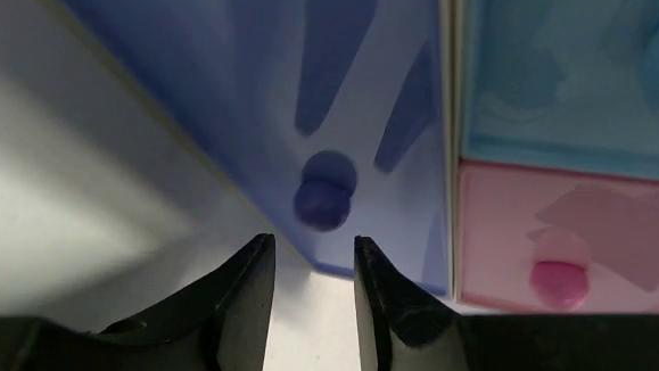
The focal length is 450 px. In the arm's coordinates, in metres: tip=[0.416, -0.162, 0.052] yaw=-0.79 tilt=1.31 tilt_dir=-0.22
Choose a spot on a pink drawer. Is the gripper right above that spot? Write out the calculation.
Pink drawer: pixel (554, 240)
Going straight down, the gripper lands at: (207, 229)
Gap right in the picture: about 0.013 m
Gap up in the picture: about 0.005 m (measured parallel to the ground, though from here the point appears below the landing spot)
Picture right, in the arm's axes = (cos(yaw), sin(yaw)) = (cos(-0.79), sin(-0.79)) = (0.704, -0.710)
Picture up, in the arm's axes = (-sin(yaw), cos(yaw)) = (0.710, 0.704)
Move = gap right * picture right + gap up * picture up = 0.013 * (0.704, -0.710) + 0.005 * (0.710, 0.704) = (0.013, -0.006) m
Goal = tip + move = (0.416, -0.162) + (0.013, -0.006) = (0.429, -0.168) m
Distance to move = sqrt(0.013^2 + (-0.006)^2) = 0.014 m
Lined up (within 0.02 m)? 0.014 < 0.02, so yes
